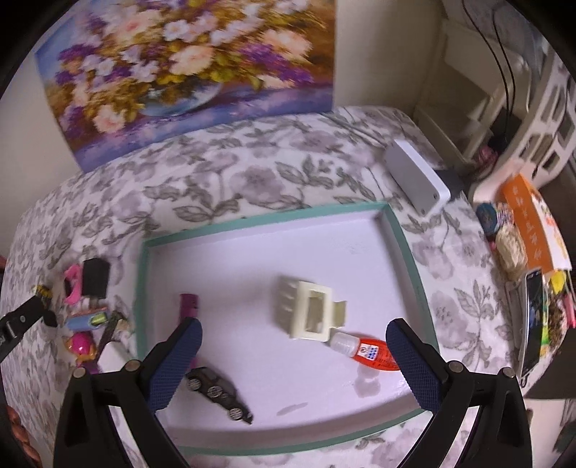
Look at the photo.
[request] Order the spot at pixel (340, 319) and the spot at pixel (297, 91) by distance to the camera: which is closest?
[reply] spot at pixel (340, 319)
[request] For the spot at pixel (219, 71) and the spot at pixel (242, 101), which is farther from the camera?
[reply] spot at pixel (242, 101)
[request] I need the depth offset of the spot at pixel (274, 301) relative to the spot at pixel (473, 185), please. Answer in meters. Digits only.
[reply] -0.054
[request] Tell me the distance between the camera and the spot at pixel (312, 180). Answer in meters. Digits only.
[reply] 0.289
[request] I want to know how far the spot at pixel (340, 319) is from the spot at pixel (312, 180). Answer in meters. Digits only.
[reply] 0.188
